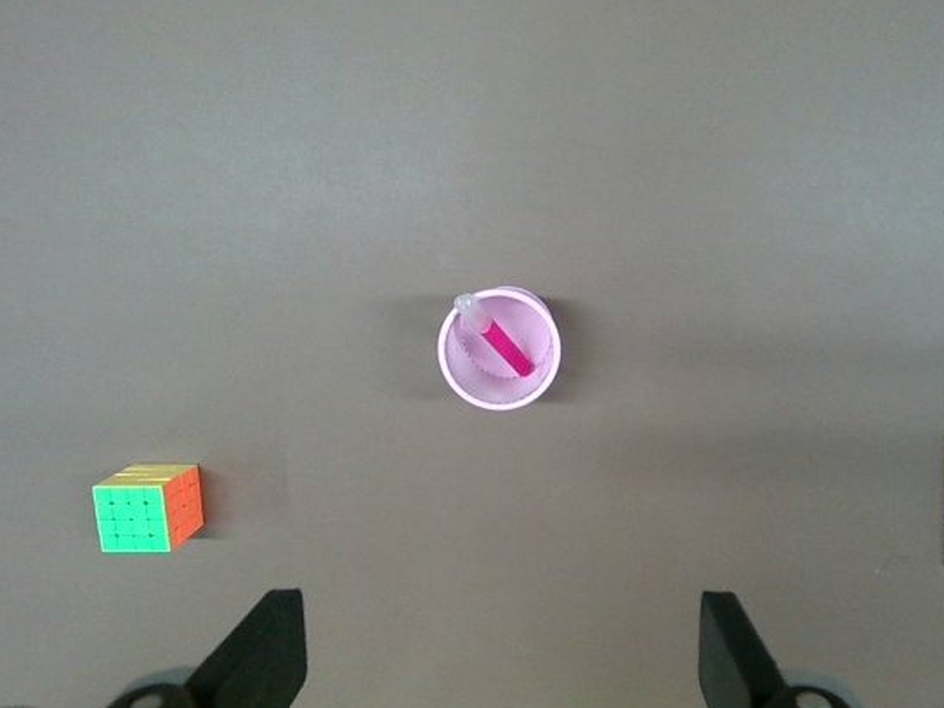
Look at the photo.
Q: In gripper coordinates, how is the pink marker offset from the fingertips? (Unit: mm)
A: left 39, up 77, forward 329
